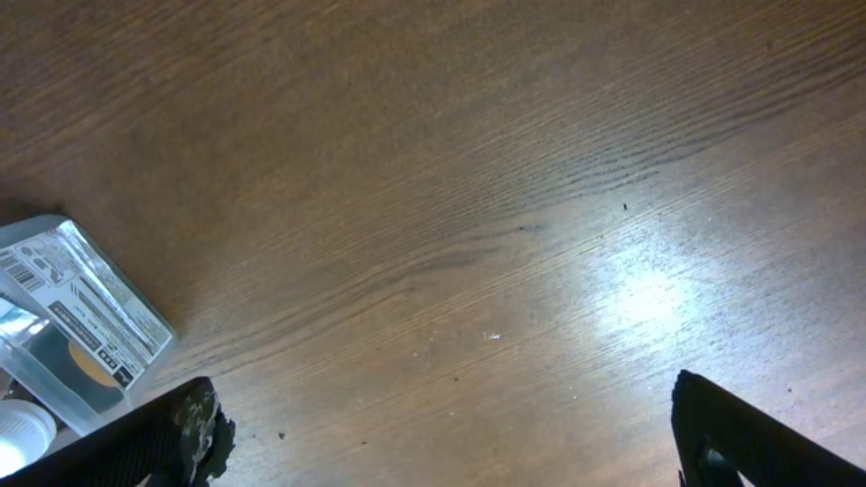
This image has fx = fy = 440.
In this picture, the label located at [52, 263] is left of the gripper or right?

left

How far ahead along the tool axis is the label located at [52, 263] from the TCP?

12.9 centimetres

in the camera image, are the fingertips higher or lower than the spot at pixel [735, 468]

higher

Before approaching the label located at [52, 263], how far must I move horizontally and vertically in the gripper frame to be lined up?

left 19.9 centimetres, down 3.4 centimetres

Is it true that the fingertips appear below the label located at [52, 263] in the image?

yes

